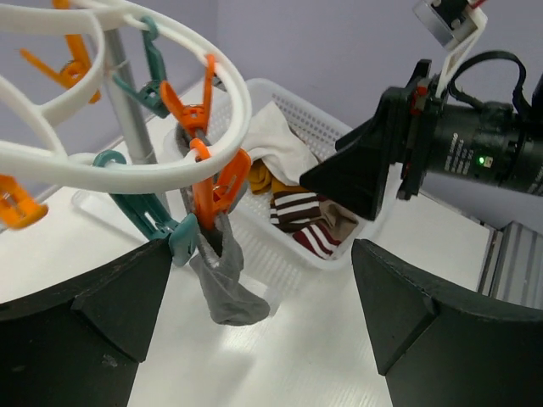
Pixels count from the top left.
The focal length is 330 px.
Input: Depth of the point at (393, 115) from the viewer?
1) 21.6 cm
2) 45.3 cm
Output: 1)
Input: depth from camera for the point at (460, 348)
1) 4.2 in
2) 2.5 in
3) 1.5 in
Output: 2)
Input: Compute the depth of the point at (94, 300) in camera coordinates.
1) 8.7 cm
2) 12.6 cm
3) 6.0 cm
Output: 1)
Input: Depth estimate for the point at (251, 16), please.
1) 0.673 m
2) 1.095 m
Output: 1)
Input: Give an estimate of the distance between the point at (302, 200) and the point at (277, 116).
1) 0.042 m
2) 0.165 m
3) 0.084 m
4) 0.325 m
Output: 2)
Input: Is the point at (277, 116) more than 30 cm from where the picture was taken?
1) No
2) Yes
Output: 2)
